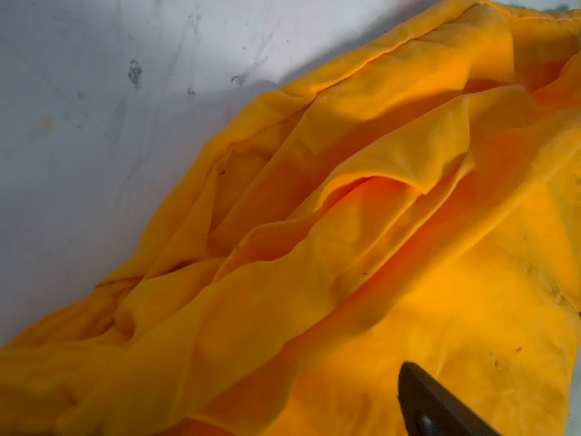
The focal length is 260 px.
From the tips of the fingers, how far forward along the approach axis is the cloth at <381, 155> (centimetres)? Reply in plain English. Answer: Along the gripper's pointing direction, the cloth at <381, 155> lies ahead of the fingertips by 5.3 cm.
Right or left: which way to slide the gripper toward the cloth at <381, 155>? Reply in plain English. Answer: Horizontally, the cloth at <381, 155> is offset from the gripper to the right.
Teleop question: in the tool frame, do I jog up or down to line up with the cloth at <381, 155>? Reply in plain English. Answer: In the gripper's own frame, pointing straight at the cloth at <381, 155> requires the gripper to move up.
